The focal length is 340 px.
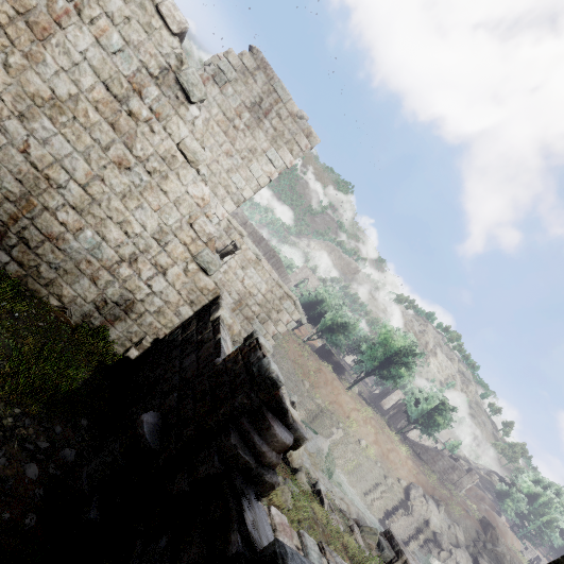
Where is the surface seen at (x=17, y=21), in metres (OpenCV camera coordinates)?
(-5.36, -5.27, 6.54)

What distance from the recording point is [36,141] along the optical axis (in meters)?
7.20

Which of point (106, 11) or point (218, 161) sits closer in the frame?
point (106, 11)

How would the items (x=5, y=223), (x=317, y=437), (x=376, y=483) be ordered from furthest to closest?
1. (x=376, y=483)
2. (x=317, y=437)
3. (x=5, y=223)

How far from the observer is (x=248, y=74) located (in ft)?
41.0

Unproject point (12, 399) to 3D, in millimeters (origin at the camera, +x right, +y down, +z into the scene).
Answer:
(-4494, 1963, 5439)

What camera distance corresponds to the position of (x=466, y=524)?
44.5m

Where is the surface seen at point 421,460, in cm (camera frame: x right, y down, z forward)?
(2080, 2680, 5264)

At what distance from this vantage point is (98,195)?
787 cm

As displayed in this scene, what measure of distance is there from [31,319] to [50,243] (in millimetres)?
1830

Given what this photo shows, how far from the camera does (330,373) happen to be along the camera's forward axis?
1939 inches

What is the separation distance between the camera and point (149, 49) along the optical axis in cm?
733

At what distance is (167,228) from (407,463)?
50.5 m

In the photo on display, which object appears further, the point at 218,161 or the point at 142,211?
the point at 218,161

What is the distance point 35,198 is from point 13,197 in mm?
453

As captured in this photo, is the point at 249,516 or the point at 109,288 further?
the point at 109,288

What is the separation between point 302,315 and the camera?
1587 centimetres

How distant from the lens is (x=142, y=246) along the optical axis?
8.53 metres

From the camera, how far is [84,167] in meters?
7.60

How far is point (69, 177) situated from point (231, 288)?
329 inches

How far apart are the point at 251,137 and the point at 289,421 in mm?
11055

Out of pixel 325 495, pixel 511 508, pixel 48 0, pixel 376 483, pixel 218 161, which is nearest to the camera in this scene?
pixel 48 0

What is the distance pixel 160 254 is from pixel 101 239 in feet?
4.77
